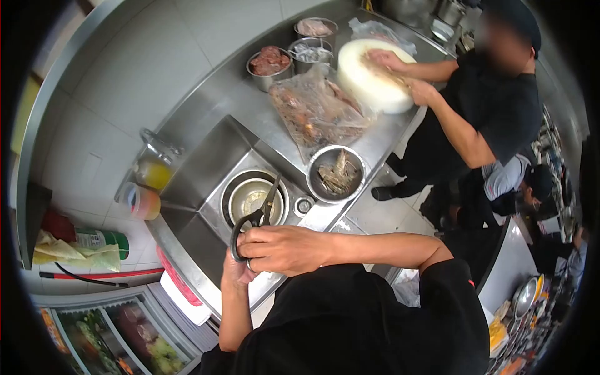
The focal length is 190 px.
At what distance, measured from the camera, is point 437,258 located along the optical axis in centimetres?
24.5

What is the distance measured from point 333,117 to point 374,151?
0.213 metres

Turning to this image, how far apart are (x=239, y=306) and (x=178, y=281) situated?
0.708 meters

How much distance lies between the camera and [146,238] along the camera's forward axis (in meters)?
0.771

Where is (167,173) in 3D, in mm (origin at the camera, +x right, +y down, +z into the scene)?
(-525, -36, 617)

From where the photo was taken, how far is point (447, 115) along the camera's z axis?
388mm

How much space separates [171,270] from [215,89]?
0.905 meters

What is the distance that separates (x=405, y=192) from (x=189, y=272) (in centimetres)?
134.8

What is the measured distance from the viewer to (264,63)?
1.974 ft

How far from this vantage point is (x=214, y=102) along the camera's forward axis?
27.79 inches

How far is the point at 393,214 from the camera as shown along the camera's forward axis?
124.8 centimetres

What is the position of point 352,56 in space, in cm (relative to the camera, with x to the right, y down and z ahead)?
(20.1, -49.3, 60.7)

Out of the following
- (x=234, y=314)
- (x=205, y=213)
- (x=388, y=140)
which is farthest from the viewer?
(x=205, y=213)

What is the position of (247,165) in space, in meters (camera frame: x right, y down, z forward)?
(-0.278, -0.090, 0.966)

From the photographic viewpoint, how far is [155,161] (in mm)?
553

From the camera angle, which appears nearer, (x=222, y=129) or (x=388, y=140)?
(x=388, y=140)

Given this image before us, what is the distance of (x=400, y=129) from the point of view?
0.682m

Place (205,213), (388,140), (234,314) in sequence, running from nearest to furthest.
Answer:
1. (234,314)
2. (388,140)
3. (205,213)

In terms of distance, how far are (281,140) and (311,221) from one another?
0.295 metres

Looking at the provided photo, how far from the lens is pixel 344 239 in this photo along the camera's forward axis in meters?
0.279

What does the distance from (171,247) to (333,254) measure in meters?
0.622
